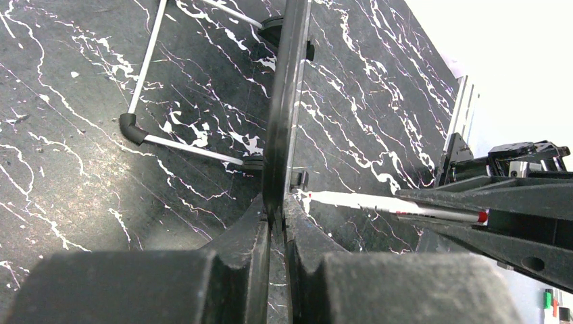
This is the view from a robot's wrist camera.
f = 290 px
<question>Along the direction of approach, how far does the marker located at <392, 205> lie ahead of the tips?</question>
<answer>0.025 meters.</answer>
<question>How far do the fingertips need to slide left or right to match up with the marker located at <392, 205>?</question>
<answer>Right 0.079 meters.</answer>
